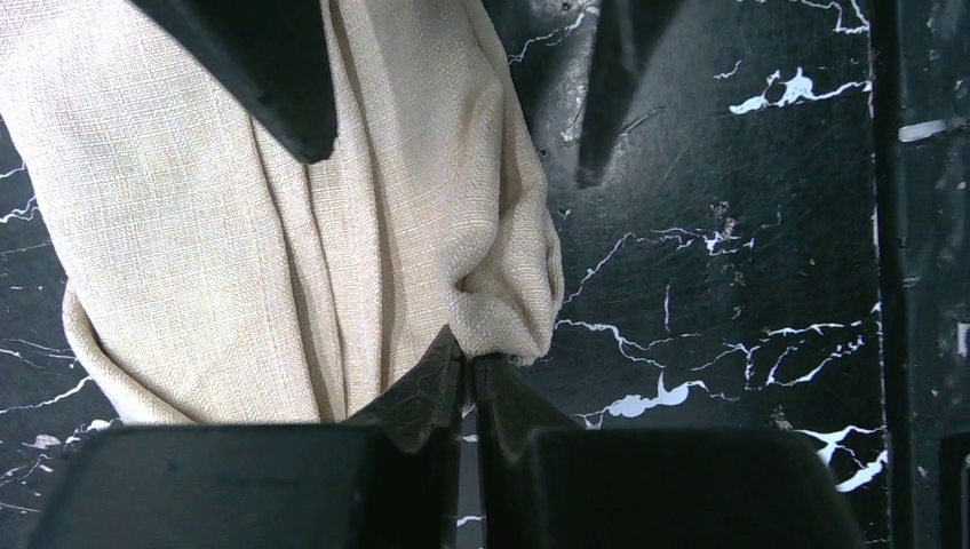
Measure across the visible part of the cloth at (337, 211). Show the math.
True span ≈ 15.4 cm
Edge pixels: (41, 211), (546, 211)
Span in the image = 546 - 41 = 505 px
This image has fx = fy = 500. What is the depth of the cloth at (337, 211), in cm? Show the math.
Depth = focal length * true span / span in the image = 500 * 15.4 / 505 = 15.2 cm
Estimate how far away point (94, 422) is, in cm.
17.9
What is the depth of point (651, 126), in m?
0.158
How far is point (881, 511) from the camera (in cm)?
18.5
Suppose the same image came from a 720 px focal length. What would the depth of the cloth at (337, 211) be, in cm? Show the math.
Depth = focal length * true span / span in the image = 720 * 15.4 / 505 = 22.0 cm
